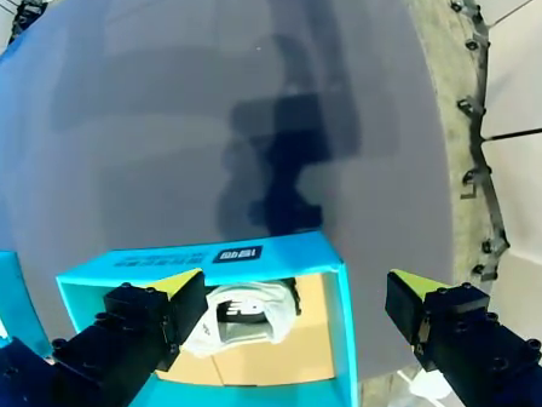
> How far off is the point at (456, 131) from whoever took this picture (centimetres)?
Around 108.0 centimetres.
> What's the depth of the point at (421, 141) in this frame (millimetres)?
About 347 millimetres.
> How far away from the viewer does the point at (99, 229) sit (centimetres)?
It's roughly 38.5 centimetres from the lens.
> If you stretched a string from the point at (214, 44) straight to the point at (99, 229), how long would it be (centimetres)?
I get 37.2 centimetres.
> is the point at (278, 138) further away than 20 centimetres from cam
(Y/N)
Y.
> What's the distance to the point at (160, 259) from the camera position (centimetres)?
About 31.5 centimetres from the camera.
